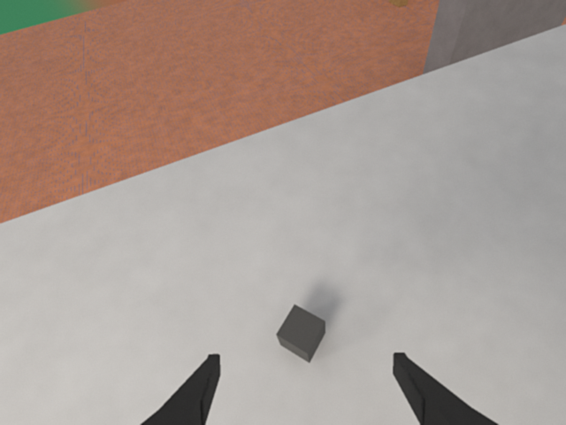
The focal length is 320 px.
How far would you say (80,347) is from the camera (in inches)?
10.73

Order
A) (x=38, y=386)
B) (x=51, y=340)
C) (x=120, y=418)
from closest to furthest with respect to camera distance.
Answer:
1. (x=120, y=418)
2. (x=38, y=386)
3. (x=51, y=340)

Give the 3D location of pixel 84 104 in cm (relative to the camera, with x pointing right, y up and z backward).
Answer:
(-143.3, 77.6, -231.8)

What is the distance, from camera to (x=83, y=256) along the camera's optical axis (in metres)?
0.332

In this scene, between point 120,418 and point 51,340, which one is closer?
point 120,418

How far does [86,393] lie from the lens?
0.249 meters

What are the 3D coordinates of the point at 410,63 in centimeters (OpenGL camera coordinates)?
(85.5, 99.7, -214.9)

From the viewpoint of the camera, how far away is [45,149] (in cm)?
203.3

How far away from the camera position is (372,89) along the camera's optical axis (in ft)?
6.599

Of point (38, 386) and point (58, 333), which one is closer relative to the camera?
point (38, 386)

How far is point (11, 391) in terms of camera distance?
25.7 centimetres

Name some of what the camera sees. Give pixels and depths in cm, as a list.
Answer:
- cube (302, 333): 23.2 cm

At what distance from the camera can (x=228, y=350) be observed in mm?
257

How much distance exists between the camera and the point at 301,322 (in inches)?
9.33

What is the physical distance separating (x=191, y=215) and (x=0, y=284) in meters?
0.198

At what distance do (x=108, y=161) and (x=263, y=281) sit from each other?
75.35 inches

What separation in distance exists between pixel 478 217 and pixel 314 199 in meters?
0.158

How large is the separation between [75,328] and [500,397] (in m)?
0.337
